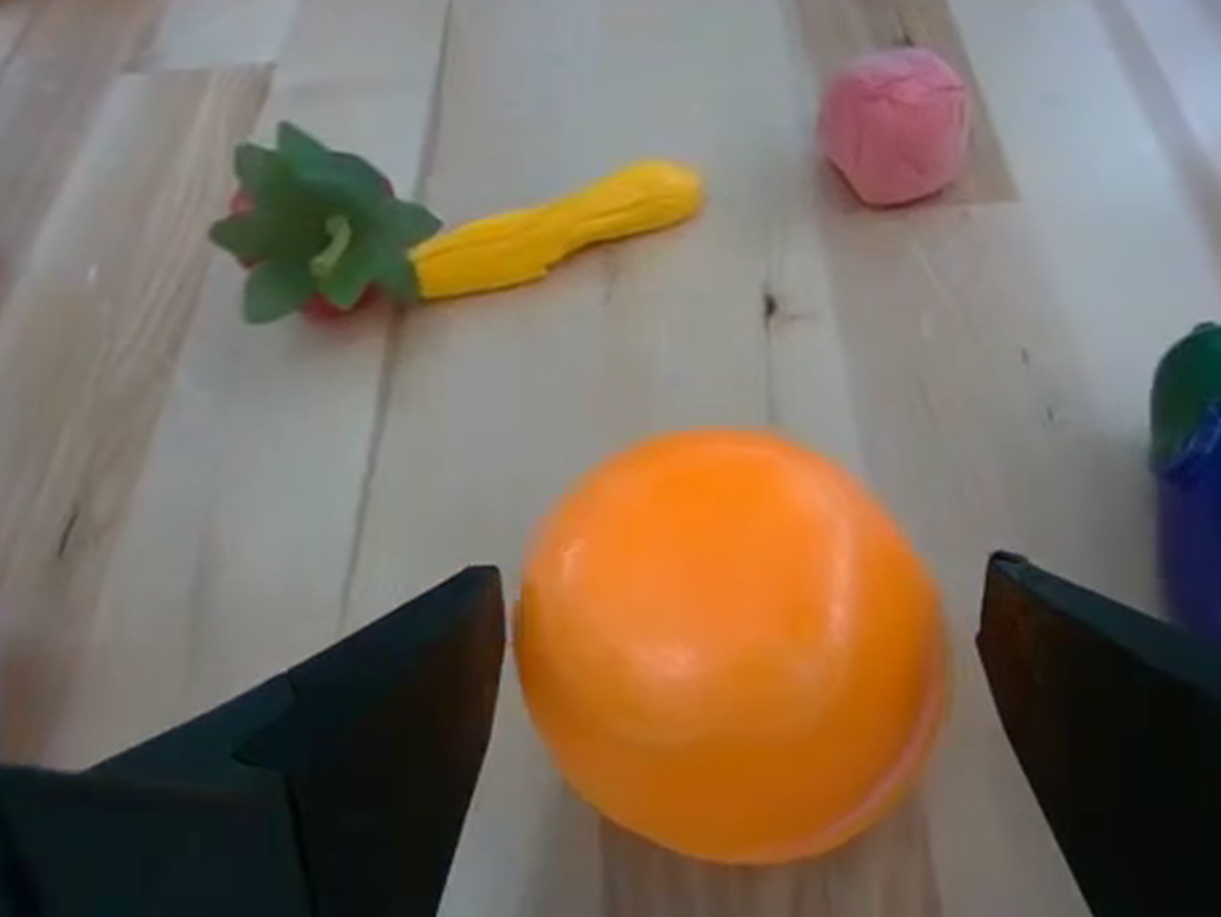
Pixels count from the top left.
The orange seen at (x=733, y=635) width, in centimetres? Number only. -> 4.7
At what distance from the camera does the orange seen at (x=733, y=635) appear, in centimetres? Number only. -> 8.9
